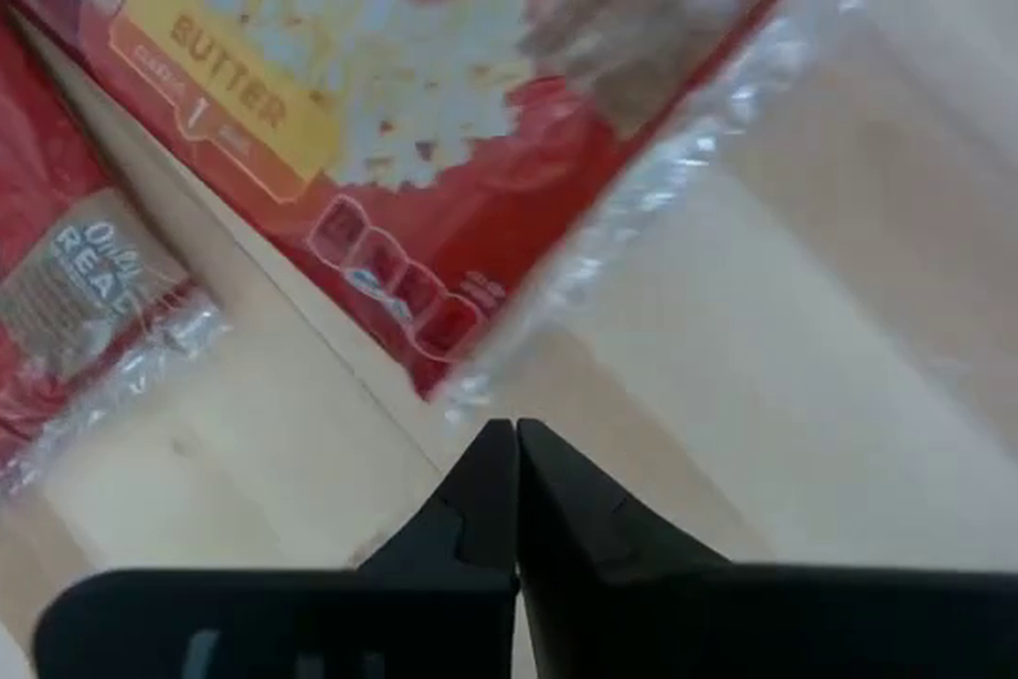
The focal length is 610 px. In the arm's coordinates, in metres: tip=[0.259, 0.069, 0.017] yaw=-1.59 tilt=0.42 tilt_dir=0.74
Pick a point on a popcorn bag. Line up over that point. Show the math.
Popcorn bag: at (23, 304)
Where the gripper would land: (528, 425)
Offset right in the picture: about -0.114 m
Offset up in the picture: about 0.025 m
Picture right, in the arm's axes = (cos(yaw), sin(yaw)) = (cos(-1.59), sin(-1.59)) = (-0.019, -1.000)
Picture up, in the arm's axes = (-sin(yaw), cos(yaw)) = (1.000, -0.019)
Move = offset right * picture right + offset up * picture up = -0.114 * (-0.019, -1.000) + 0.025 * (1.000, -0.019) = (0.027, 0.114) m
Goal = tip + move = (0.259, 0.069) + (0.027, 0.114) = (0.286, 0.183) m
Length of the move = sqrt(0.027^2 + 0.114^2) = 0.117 m
Lined up to begin with (within 0.02 m)? 0.117 >= 0.02, so no
